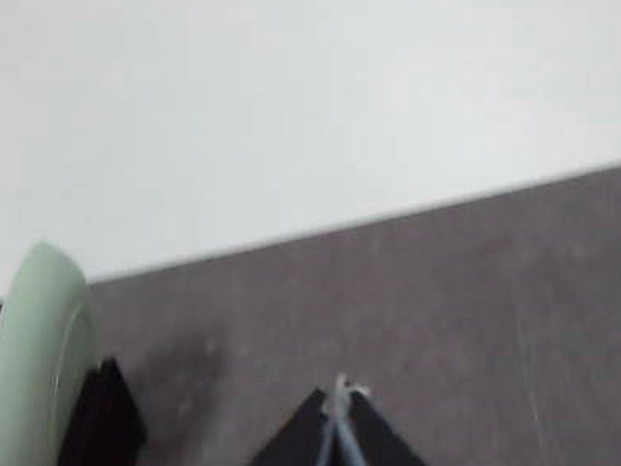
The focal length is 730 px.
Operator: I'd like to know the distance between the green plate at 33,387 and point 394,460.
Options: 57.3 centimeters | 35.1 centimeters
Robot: 35.1 centimeters
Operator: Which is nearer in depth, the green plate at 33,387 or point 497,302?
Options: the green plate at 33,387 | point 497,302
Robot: the green plate at 33,387
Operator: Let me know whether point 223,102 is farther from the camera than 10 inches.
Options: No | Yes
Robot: Yes
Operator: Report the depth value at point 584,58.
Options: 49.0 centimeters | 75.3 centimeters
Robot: 75.3 centimeters
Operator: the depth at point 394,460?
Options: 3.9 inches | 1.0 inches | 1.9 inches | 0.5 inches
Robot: 3.9 inches
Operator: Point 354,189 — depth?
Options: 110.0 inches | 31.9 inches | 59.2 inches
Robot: 31.9 inches
